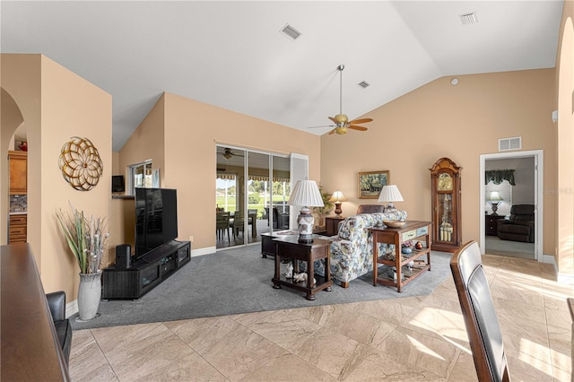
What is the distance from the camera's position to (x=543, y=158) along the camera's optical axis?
15.2 ft

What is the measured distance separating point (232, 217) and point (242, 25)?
3597 mm

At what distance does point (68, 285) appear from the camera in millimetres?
2695

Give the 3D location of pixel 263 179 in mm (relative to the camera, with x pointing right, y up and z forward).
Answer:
(-564, 266, 6277)

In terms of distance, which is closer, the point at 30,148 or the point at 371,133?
the point at 30,148

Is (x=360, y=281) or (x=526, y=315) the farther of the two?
(x=360, y=281)

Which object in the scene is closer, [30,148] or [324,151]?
[30,148]

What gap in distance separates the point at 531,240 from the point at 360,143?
4641 mm

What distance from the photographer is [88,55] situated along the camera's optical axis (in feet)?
11.2

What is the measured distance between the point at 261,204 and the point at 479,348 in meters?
5.64

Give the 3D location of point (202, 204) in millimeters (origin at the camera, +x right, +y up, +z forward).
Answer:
(-1634, -268, 5105)

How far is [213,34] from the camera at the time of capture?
3.62m

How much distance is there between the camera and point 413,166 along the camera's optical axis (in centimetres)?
599

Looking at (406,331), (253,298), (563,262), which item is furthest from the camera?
(563,262)

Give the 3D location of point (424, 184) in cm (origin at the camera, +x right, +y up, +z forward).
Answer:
(303, 15, 583)

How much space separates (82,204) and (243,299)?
203 centimetres

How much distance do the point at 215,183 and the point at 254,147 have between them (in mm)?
1253

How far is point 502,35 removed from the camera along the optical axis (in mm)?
3973

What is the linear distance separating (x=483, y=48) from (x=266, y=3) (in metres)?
3.69

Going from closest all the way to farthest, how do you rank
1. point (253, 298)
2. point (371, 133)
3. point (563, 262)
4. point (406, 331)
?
point (406, 331), point (253, 298), point (563, 262), point (371, 133)

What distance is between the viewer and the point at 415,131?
598 cm

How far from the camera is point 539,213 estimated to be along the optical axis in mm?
4645

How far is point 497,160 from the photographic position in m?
7.62
